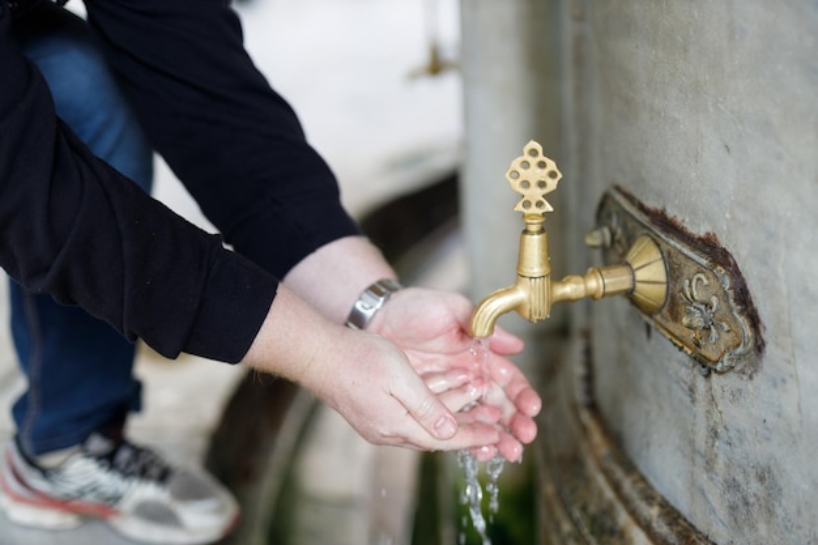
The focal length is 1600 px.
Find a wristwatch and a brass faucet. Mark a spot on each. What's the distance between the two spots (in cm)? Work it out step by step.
Wristwatch: at (371, 302), depth ~ 138.8 cm
Brass faucet: at (537, 258), depth ~ 117.1 cm
Gap in the image plane ~ 13.2 cm
Depth gap = 138.8 - 117.1 = 21.7 cm
Straight-line distance = sqrt(gap in the image plane**2 + depth gap**2) = sqrt(13.2**2 + 21.7**2) = 25.4 cm
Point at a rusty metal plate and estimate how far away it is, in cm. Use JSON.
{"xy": [691, 284], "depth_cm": 113.2}
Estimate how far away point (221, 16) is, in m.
1.41
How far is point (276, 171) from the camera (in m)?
1.40
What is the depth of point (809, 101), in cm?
99.6
